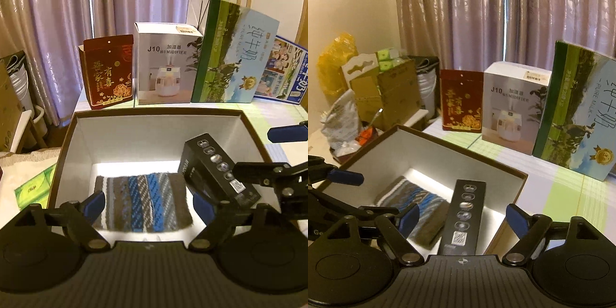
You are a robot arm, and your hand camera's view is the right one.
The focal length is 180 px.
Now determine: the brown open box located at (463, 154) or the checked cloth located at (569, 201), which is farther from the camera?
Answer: checked cloth
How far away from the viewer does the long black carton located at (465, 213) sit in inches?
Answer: 8.5
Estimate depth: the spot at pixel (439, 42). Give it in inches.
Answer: 47.7
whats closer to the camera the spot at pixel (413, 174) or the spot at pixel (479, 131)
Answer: spot at pixel (413, 174)
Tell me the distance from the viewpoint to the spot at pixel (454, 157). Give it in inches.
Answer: 10.6
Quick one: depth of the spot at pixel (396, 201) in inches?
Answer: 11.6
